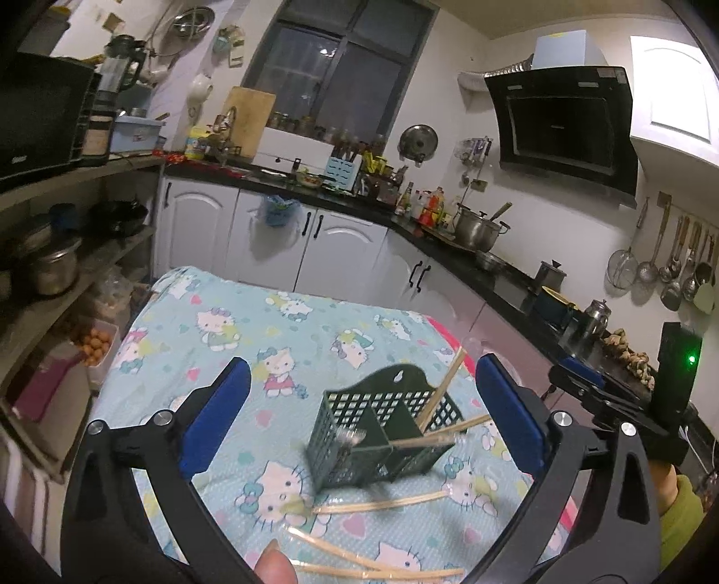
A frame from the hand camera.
Query: What's the distance to the surface at (250, 400) from the camera position? Report lengths in m. Reply in plain English.
Result: The surface at (250, 400) appears at a camera distance of 0.36 m.
Query: Where along the depth axis is the green utensil basket seen at (382, 436), counting from the camera? Report lengths in m. Reply in plain English.
Result: The camera is separated from the green utensil basket seen at (382, 436) by 0.27 m.
Query: From where this photo was taken, how far away is the surface at (437, 163)? Report lengths in m. Reply in plain English.
Result: The photo places the surface at (437, 163) at a depth of 1.95 m.
Query: Which one is closer to the lens, the surface at (143, 350) or the surface at (263, 196), in this image? Reply in plain English.
Result: The nearer to the camera, of the surface at (143, 350) and the surface at (263, 196), is the surface at (143, 350).
Query: The surface at (578, 175) is how far from the camera? Report lengths in m. Reply in plain English.
Result: The distance between the lens and the surface at (578, 175) is 0.90 m.
Query: Say the depth of the surface at (578, 417). Report lengths in m. Reply in plain English.
Result: The surface at (578, 417) appears at a camera distance of 0.44 m.
Query: How far does the camera sit from the surface at (459, 179)? Report lengths in m. Reply in plain English.
Result: In camera coordinates, the surface at (459, 179) has a depth of 1.84 m.
Query: How far is it from the surface at (250, 400) over to the green utensil basket seen at (382, 436)? Report lengths in m. Reply in plain English.
Result: The distance from the surface at (250, 400) to the green utensil basket seen at (382, 436) is 0.21 m.
